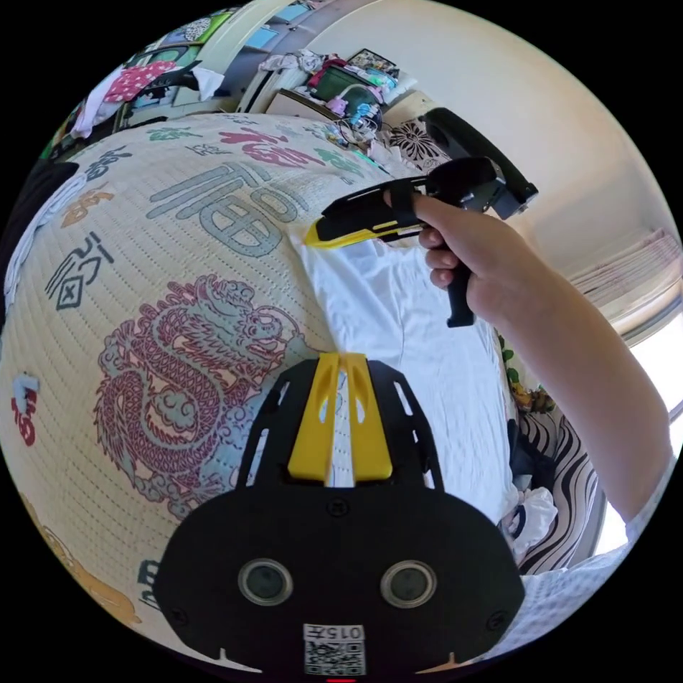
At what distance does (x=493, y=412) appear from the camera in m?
0.42

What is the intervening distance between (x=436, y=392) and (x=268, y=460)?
0.866ft

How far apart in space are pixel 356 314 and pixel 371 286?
6.2 cm

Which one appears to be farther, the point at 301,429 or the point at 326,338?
the point at 326,338

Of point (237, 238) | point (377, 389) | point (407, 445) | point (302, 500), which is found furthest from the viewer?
point (237, 238)

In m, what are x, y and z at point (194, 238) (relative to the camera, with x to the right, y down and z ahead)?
(-0.131, -0.093, 0.138)

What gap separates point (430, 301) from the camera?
0.36 m

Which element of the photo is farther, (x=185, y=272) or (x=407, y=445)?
(x=185, y=272)

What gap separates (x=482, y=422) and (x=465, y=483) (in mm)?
157

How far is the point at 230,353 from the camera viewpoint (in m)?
0.13

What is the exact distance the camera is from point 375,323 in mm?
242

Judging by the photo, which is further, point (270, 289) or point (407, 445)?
point (270, 289)

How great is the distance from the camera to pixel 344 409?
17.4cm

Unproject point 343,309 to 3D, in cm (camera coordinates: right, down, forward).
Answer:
(0.2, -3.5, 21.7)

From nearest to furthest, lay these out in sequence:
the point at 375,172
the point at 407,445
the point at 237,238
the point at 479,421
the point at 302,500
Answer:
the point at 302,500, the point at 407,445, the point at 237,238, the point at 479,421, the point at 375,172

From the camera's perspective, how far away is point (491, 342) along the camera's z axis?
65.7 cm

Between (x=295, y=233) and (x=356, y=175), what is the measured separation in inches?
14.86

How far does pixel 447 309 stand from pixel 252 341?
41.2cm

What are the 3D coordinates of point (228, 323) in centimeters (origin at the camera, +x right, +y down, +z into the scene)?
(-8.5, -1.4, 13.7)

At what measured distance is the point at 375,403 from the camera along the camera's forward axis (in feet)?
0.28

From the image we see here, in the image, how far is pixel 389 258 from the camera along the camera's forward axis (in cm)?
33.0

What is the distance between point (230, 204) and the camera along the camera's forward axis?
0.17m

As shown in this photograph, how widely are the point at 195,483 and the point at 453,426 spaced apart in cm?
32.3
